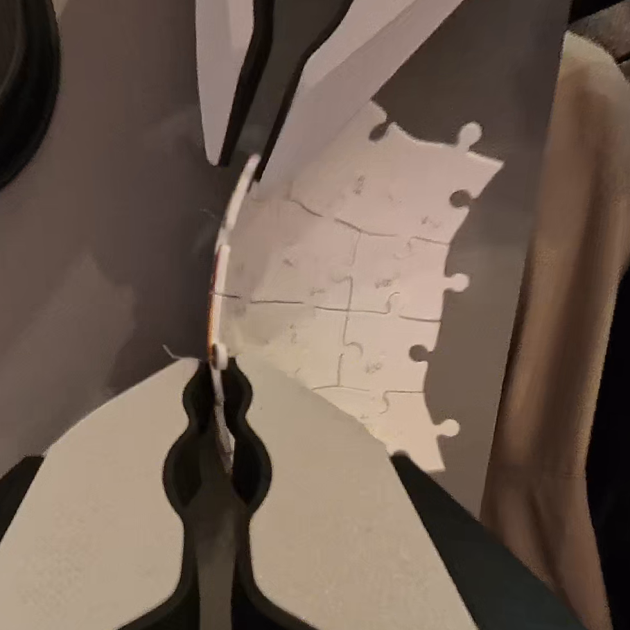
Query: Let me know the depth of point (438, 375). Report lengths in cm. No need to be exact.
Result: ~22 cm
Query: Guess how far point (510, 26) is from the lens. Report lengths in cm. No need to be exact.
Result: ~25 cm
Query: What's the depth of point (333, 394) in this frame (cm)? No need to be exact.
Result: ~17 cm
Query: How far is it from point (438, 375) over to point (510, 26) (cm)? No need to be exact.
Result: ~14 cm
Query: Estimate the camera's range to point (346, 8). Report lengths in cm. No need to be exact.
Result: ~12 cm
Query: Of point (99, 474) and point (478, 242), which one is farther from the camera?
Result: point (478, 242)
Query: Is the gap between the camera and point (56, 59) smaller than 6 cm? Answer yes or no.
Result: no
